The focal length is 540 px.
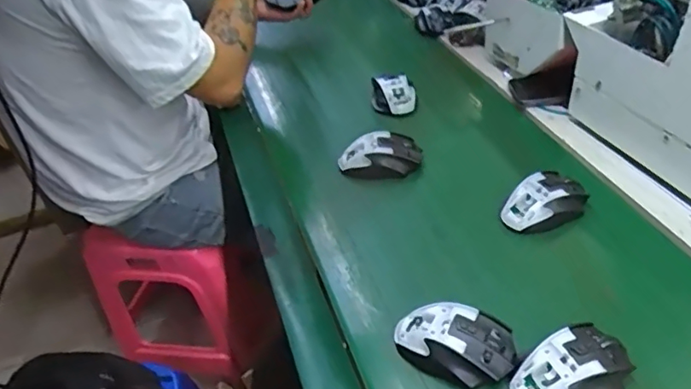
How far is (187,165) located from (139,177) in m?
0.087

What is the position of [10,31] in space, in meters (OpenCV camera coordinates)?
(-0.474, -0.233, 0.835)

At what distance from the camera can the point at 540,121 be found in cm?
83.5

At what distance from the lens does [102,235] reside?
115.6cm

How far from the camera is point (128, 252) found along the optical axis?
1158mm

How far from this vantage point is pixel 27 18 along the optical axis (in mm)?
815

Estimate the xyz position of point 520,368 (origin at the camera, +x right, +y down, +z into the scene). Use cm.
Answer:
(16.1, 16.0, 47.3)

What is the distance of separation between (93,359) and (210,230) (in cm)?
37.9

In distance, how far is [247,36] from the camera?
93.8 centimetres

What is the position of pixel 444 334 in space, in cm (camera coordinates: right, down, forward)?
(9.4, 13.4, 49.8)

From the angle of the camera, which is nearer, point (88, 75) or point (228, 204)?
point (88, 75)

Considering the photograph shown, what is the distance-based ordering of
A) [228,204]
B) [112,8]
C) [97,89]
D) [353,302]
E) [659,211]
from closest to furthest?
[353,302] < [659,211] < [112,8] < [97,89] < [228,204]

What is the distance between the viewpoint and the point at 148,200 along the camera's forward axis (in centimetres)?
104.3

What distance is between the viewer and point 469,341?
49.2 cm

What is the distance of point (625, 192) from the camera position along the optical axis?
68.4 cm

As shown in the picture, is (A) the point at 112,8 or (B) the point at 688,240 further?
(A) the point at 112,8

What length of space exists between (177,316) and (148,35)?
41.18 inches

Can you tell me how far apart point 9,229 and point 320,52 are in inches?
65.09

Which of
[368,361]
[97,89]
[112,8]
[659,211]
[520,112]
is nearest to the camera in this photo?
[368,361]

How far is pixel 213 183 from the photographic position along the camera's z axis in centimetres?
107.3

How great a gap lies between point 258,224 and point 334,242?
0.101m

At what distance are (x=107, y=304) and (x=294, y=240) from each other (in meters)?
0.790
